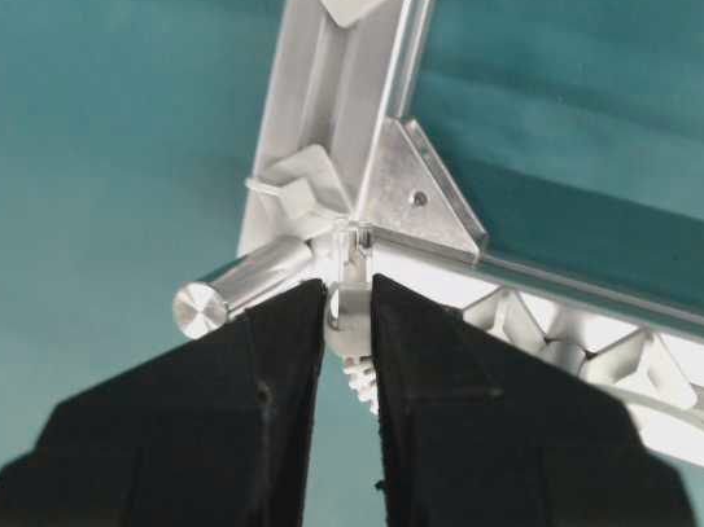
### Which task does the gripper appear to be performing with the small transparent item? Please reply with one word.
Grasping

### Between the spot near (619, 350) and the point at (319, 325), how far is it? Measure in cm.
~7.9 cm

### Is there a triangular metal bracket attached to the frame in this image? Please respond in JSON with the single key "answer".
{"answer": "yes"}

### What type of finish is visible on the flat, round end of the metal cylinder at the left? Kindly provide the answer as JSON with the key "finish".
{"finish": "brushed"}

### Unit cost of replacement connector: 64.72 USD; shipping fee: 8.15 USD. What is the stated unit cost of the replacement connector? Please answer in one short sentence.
The unit cost of the replacement connector is 64.72 USD.

